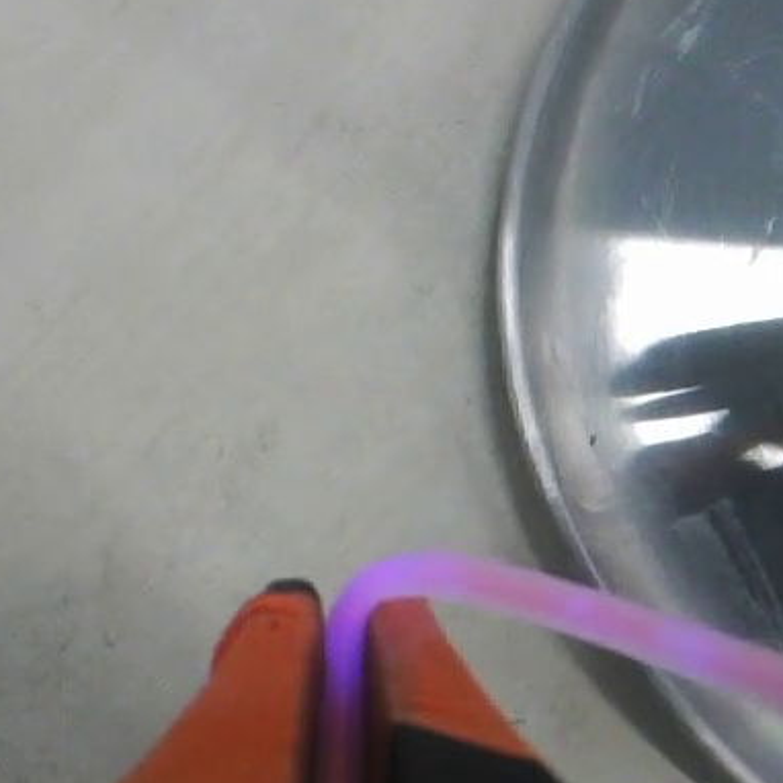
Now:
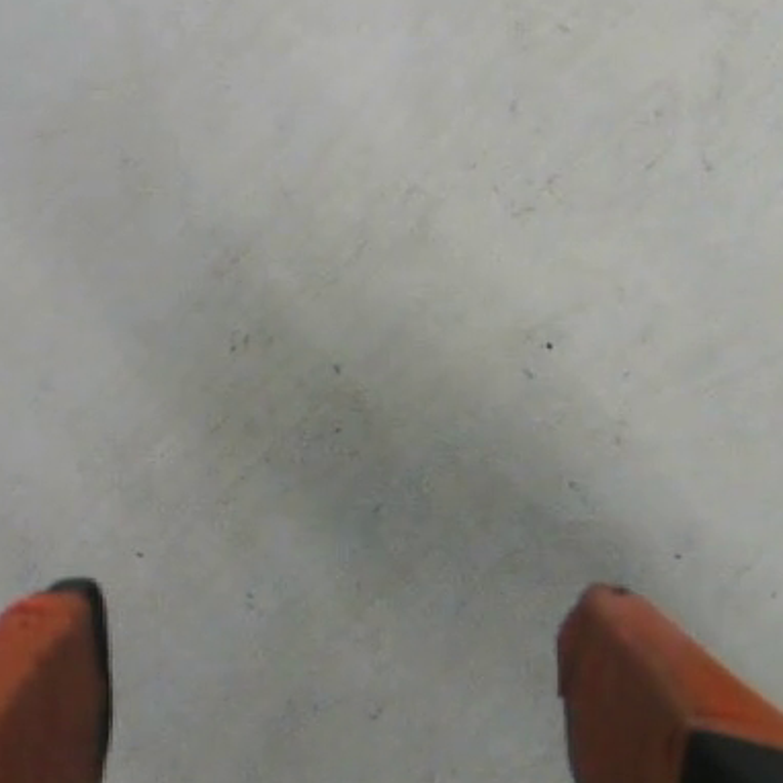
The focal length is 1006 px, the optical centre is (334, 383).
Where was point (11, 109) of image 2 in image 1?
out of view
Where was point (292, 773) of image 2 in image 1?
out of view
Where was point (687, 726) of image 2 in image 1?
on the gripper
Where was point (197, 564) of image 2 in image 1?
out of view
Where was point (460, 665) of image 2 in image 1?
out of view
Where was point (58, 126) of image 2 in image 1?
out of view
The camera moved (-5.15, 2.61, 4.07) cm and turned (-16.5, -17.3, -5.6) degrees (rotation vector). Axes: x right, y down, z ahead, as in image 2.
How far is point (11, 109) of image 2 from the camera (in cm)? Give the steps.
In image 1: out of view, so can't triangulate
Depth by eye ≈ 24.4 cm
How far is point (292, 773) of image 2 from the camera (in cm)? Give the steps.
In image 1: out of view, so can't triangulate
Depth by eye ≈ 23.7 cm
